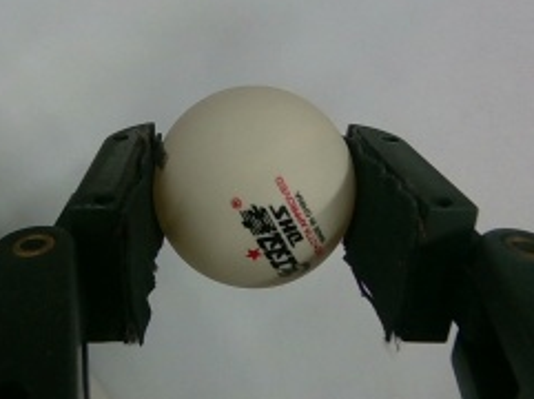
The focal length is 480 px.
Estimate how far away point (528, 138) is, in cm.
24.6
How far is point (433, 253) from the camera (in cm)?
7.2
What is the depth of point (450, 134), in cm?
24.7
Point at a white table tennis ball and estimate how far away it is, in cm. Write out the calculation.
Pixel: (253, 178)
Edge pixels: (253, 87), (253, 287)
Size in the image = 287 - 87 = 200 px
Physical size ≈ 3.9 cm
Depth = focal length × physical size / size in the image = 480 × 3.9 / 200 = 9.4 cm
